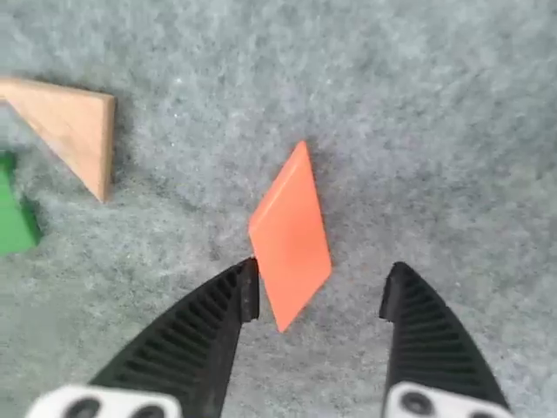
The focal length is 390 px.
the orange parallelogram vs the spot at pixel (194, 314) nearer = the spot at pixel (194, 314)
